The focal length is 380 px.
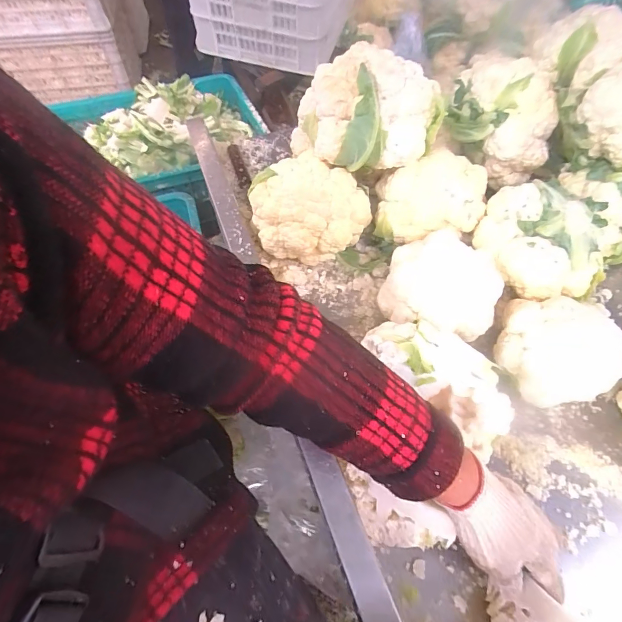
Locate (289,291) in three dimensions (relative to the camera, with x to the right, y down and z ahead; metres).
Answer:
(-0.016, -0.017, 0.299)

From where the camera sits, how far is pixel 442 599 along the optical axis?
408 millimetres

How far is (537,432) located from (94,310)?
533mm

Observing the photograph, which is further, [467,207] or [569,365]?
[467,207]

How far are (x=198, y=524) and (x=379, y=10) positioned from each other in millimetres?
1385

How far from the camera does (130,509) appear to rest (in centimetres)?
21.8

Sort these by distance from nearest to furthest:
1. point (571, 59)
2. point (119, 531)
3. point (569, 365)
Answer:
point (119, 531)
point (569, 365)
point (571, 59)

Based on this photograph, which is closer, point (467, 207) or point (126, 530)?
point (126, 530)

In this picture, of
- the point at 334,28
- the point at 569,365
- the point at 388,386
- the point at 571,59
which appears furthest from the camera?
the point at 334,28

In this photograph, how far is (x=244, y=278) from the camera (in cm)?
26.6

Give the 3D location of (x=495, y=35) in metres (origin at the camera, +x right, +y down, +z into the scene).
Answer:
(0.495, -0.740, 0.936)

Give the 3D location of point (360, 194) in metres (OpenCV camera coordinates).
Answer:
(0.072, -0.169, 0.522)

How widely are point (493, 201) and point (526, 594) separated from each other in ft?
1.511

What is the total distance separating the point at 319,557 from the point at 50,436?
44.4 cm

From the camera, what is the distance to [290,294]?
299 millimetres

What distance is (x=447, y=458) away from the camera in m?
0.326

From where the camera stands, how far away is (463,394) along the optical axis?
42.4cm

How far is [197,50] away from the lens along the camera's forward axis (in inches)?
36.29

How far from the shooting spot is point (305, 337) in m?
0.296

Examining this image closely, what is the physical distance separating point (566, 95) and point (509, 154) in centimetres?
10.3

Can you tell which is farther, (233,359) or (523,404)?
(523,404)

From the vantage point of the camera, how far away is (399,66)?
462 mm

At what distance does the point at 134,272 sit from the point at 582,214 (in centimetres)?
54.2
